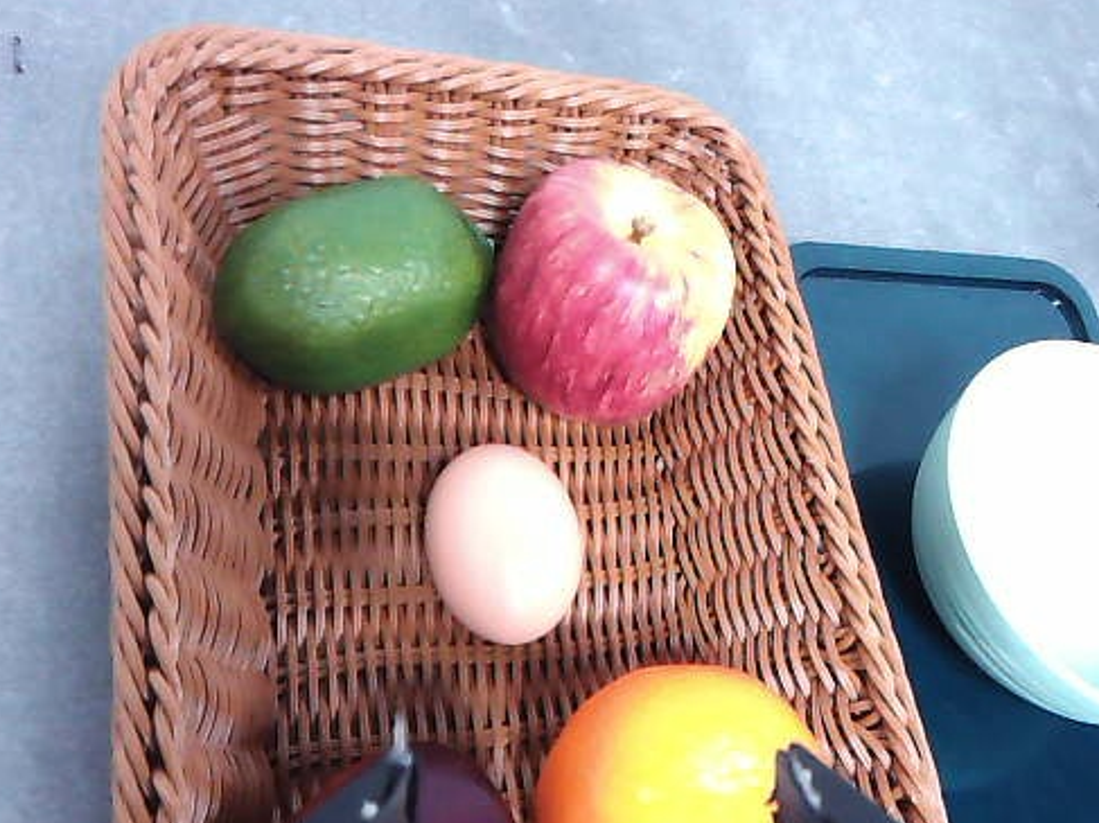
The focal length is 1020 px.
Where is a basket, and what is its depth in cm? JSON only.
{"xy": [190, 560], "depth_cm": 23.9}
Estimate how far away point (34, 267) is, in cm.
31.3
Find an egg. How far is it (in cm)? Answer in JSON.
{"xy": [504, 542], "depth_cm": 27.7}
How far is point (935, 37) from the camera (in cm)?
51.5
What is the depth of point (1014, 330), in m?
0.45
